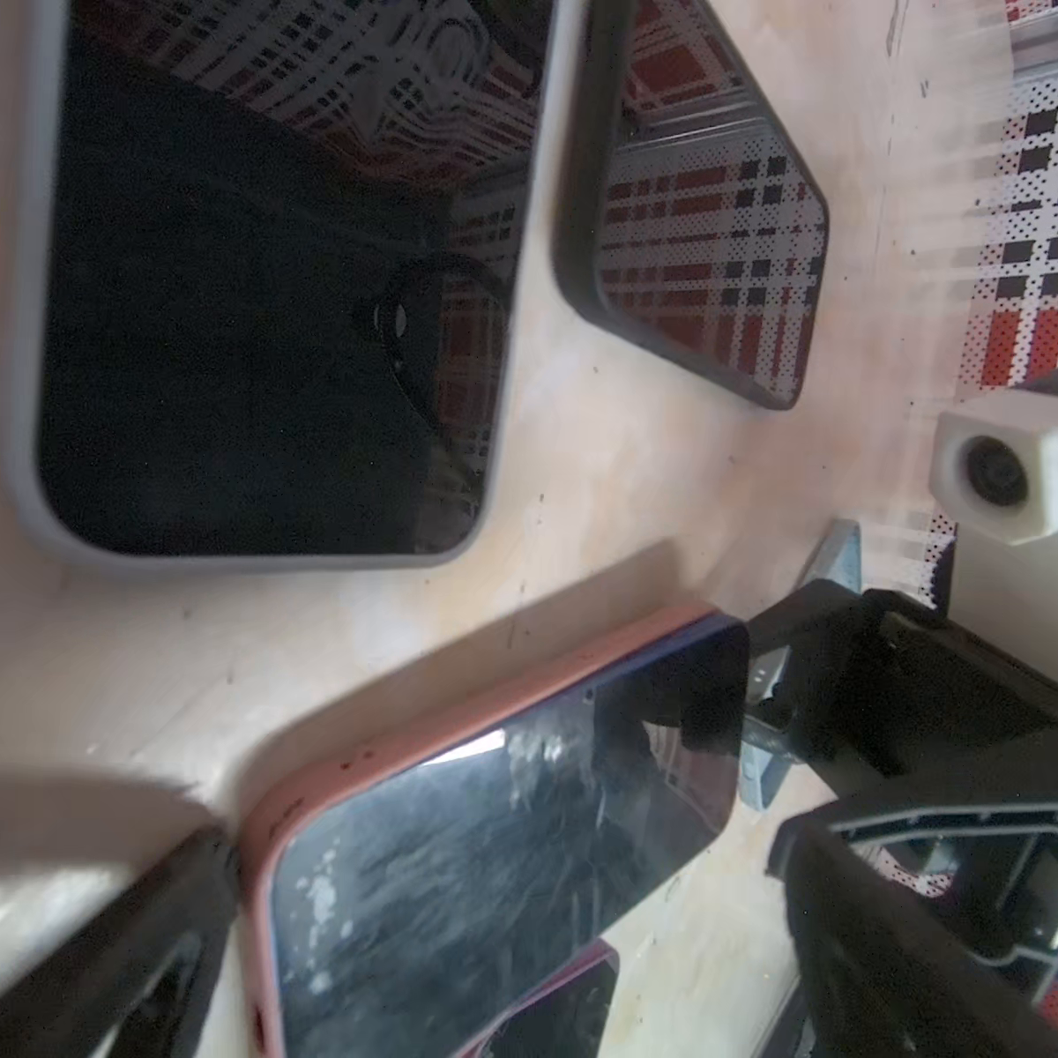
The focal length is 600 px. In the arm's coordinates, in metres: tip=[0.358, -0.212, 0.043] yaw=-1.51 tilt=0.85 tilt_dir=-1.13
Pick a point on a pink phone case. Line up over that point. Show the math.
Pink phone case: pixel (288, 805)
Where the gripper would land: (406, 799)
Gap right in the image ≈ -0.020 m
Gap up in the image ≈ 0.005 m
Image right, in the arm's axes = (cos(yaw), sin(yaw)) = (cos(-1.51), sin(-1.51)) = (0.061, -0.998)
Image up, in the arm's axes = (-sin(yaw), cos(yaw)) = (0.998, 0.061)
Move = gap right × image right + gap up × image up = -0.020 × (0.061, -0.998) + 0.005 × (0.998, 0.061) = (0.004, 0.020) m
Target = tip + move = (0.358, -0.212) + (0.004, 0.020) = (0.362, -0.192) m
Length of the move = √(0.004² + 0.020²) = 0.02040 m
Lined up already (within 0.02 m)? 0.02040 ≥ 0.02, so no
